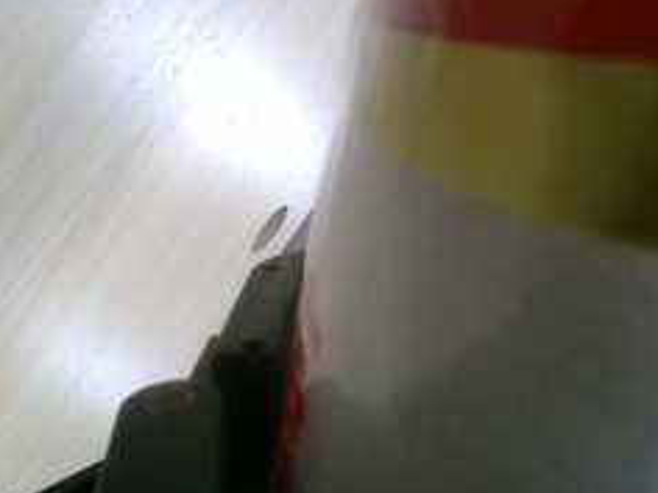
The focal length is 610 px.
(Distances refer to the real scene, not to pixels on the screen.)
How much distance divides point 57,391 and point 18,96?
21.9 cm

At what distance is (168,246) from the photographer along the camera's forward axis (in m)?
0.379

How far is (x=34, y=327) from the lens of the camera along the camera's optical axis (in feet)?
1.010

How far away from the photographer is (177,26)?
25.7cm

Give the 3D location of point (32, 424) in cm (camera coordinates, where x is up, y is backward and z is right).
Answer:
(-10.5, -36.4, -17.4)

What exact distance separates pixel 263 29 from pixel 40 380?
0.227m

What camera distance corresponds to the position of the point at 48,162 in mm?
240

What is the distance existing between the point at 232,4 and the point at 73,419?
0.931 ft

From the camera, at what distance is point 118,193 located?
0.982ft

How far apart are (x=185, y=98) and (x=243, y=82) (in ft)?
0.163

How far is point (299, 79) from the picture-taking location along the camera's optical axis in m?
0.395

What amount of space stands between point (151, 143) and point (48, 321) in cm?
10.7

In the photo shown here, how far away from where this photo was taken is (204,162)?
353 mm

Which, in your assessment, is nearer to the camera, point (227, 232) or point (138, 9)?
point (138, 9)

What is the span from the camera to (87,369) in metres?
0.385

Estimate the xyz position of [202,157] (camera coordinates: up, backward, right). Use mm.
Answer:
(50, -348, -71)

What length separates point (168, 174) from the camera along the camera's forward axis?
32.7cm

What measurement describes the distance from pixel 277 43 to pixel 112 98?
0.122 metres

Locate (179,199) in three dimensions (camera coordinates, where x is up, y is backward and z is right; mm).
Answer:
(27, -356, -85)
